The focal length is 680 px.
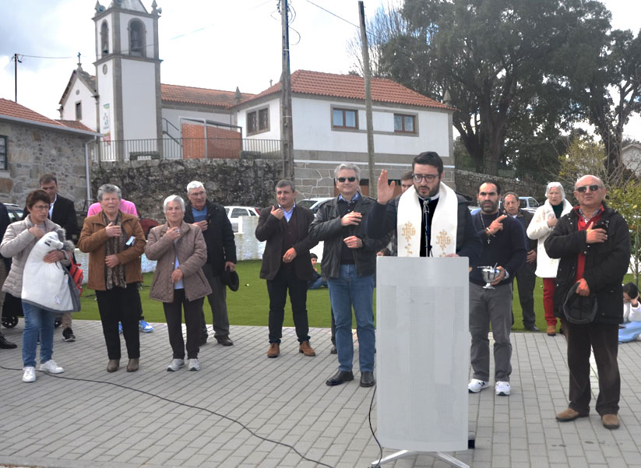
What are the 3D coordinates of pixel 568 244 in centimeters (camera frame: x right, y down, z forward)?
(185, 8, 510)

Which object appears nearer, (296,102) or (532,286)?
(532,286)

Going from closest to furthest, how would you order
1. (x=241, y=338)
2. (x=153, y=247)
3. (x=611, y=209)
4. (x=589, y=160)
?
(x=611, y=209) → (x=153, y=247) → (x=241, y=338) → (x=589, y=160)

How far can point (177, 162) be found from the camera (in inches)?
1171

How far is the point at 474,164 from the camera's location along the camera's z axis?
140ft

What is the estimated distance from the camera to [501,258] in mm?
6238

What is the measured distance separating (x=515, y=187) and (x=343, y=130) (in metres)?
14.6

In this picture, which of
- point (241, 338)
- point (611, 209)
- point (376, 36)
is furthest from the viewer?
point (376, 36)

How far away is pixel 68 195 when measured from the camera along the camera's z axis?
26734 millimetres

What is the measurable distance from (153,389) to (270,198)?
25.1 m

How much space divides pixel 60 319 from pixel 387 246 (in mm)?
5660

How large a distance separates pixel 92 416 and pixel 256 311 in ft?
18.4

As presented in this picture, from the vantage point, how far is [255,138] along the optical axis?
110 ft

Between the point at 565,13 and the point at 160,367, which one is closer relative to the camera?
the point at 160,367

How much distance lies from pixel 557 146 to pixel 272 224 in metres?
38.6

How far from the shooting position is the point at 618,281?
16.4 feet

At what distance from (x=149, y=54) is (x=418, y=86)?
54.2 ft

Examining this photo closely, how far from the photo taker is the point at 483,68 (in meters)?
41.3

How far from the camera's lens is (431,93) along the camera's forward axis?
43.4 metres

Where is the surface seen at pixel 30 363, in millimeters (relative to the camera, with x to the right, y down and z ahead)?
(-2979, 1330, 7008)

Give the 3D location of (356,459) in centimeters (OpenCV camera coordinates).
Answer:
(24, 148, 447)

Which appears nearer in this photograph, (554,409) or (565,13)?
(554,409)

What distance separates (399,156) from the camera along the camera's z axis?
113 feet
